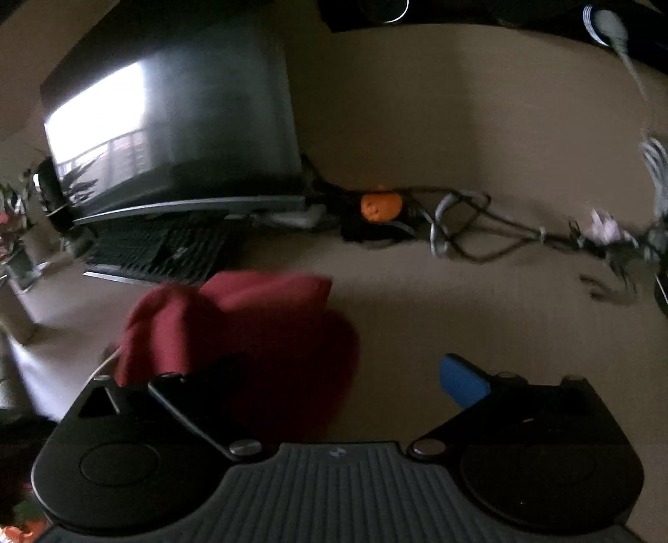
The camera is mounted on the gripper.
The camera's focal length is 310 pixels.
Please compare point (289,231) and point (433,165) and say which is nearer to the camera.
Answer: point (433,165)
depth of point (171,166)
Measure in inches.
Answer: 14.4 inches
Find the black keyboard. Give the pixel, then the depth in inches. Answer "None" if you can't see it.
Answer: (163,251), 16.5 inches
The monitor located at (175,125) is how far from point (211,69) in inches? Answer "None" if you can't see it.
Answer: 3.7 inches
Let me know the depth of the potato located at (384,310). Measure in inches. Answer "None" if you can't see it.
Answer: None
